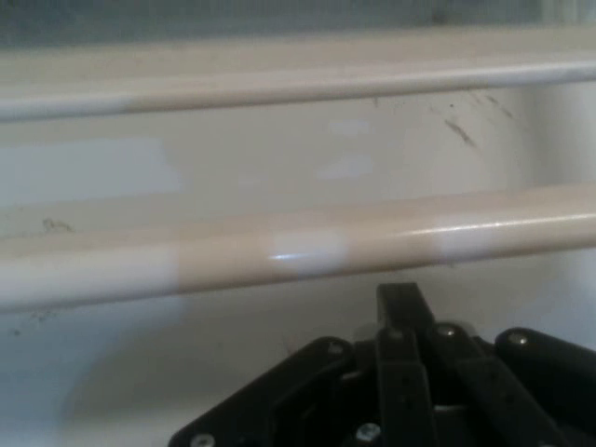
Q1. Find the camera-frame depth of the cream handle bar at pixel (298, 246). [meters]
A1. 0.151 metres

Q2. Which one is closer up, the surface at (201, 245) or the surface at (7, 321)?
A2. the surface at (201, 245)

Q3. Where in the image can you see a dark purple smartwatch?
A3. no dark purple smartwatch visible

